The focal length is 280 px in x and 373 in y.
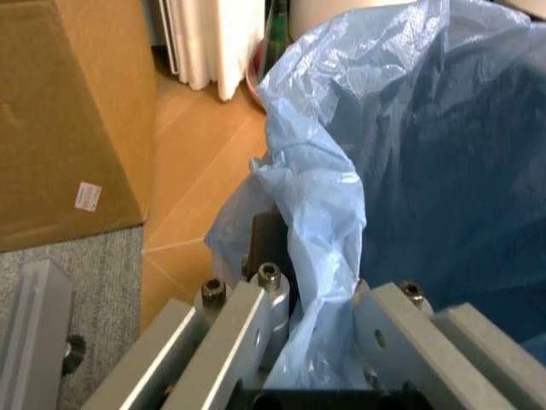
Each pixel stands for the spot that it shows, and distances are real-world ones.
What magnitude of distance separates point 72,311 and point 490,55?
1.717ft

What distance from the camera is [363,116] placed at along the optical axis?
0.462ft

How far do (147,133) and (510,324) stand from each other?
0.541 meters

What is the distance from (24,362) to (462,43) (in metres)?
0.429

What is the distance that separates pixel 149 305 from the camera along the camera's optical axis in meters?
0.424

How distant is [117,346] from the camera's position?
0.394m

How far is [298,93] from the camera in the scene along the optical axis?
0.102 m

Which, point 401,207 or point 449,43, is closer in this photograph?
point 449,43

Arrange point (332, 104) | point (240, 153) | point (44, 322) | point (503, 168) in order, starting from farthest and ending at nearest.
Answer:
point (240, 153)
point (44, 322)
point (503, 168)
point (332, 104)

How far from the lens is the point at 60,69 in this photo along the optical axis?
0.978ft

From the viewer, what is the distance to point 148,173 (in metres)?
0.507

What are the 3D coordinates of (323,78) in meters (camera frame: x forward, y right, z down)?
(0.109, 0.021, -0.038)

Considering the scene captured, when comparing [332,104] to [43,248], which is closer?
[332,104]

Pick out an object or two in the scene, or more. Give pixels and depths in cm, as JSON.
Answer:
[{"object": "puffy light-blue bag", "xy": [410, 155], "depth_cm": 17.4}]

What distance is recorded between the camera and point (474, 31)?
0.444 ft

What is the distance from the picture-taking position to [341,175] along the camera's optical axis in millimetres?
94

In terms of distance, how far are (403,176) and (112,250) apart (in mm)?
458

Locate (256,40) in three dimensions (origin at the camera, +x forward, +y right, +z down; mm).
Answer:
(675, -35, -306)
